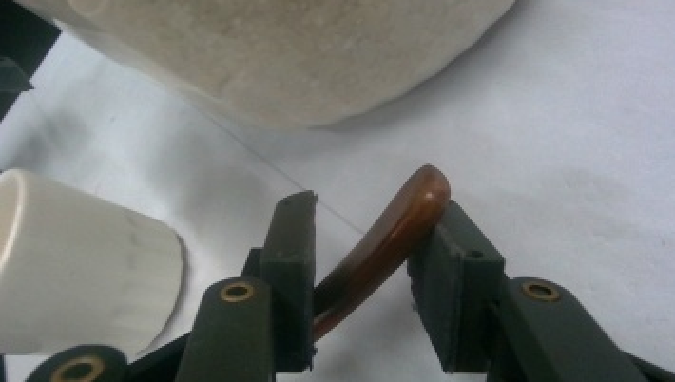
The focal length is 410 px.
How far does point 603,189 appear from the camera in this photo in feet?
0.335

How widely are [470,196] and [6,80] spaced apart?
1.048 feet

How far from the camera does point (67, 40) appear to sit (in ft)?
1.383

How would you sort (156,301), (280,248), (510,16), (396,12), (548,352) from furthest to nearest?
(156,301), (510,16), (396,12), (280,248), (548,352)

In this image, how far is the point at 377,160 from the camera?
5.66 inches

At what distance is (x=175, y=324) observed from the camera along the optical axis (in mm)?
170

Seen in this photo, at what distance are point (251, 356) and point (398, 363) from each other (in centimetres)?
7.1

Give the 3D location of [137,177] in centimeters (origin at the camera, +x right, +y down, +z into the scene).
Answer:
(-11.7, -0.8, 23.9)

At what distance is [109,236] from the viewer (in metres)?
0.150

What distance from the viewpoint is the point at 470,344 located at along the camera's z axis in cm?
7.3

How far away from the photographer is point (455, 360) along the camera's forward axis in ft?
0.242

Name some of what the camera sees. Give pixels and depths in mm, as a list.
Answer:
- cup (46,261): 129 mm

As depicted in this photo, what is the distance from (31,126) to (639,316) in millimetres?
473

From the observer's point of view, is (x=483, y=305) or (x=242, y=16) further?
(x=242, y=16)

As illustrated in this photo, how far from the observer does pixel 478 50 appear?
13.7cm

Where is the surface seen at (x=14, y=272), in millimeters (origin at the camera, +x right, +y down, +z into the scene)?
(-99, 25, 122)

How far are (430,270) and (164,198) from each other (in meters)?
0.171

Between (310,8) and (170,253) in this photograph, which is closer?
(310,8)
